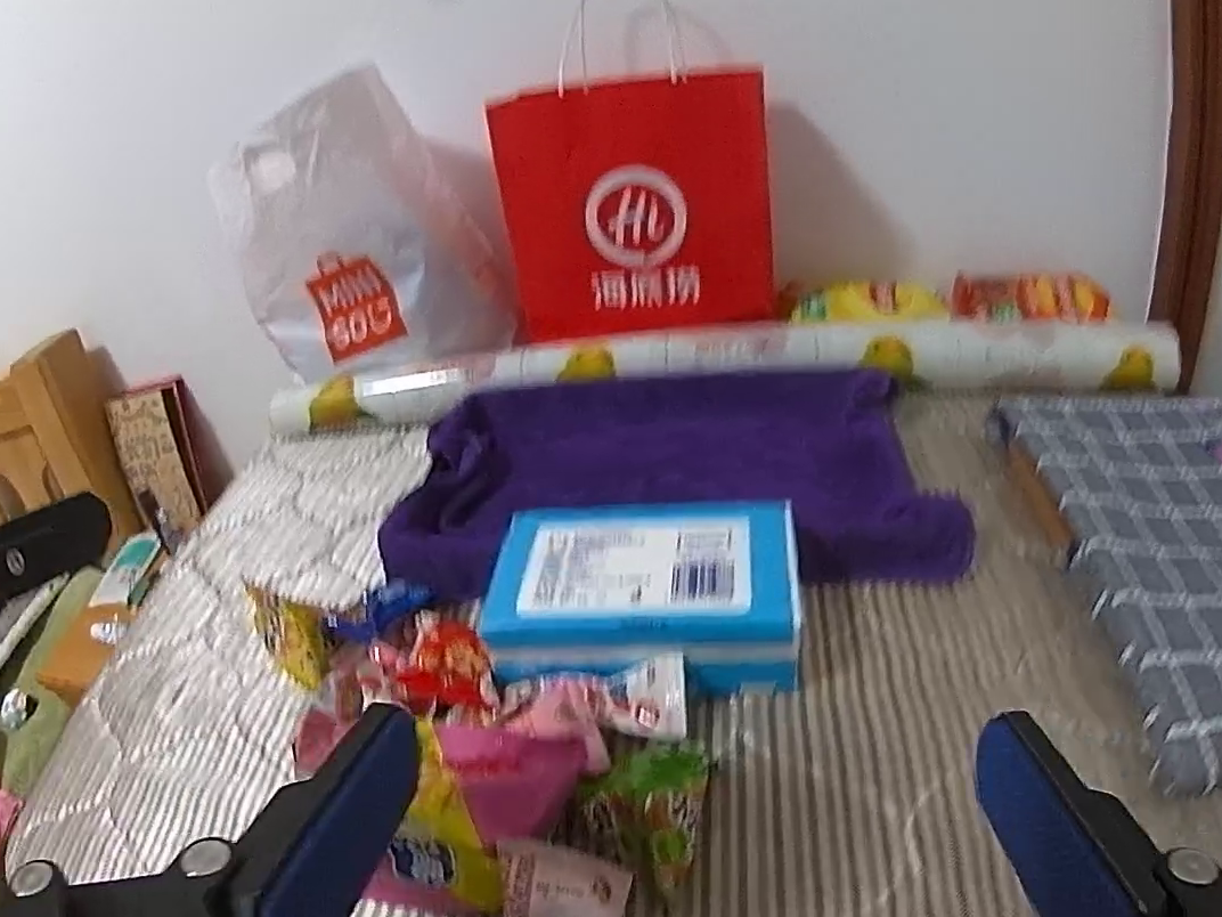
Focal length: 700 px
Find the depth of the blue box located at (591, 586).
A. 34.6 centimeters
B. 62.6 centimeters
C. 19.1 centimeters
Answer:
A. 34.6 centimeters
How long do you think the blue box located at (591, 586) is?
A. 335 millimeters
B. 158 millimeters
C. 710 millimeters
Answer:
B. 158 millimeters
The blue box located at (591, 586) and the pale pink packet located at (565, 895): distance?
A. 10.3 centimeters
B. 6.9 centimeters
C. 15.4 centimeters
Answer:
C. 15.4 centimeters
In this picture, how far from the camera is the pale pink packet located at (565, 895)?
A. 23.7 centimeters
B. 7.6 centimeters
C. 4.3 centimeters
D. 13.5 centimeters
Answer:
A. 23.7 centimeters
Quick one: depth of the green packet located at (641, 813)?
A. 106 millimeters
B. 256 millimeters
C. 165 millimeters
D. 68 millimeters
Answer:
B. 256 millimeters
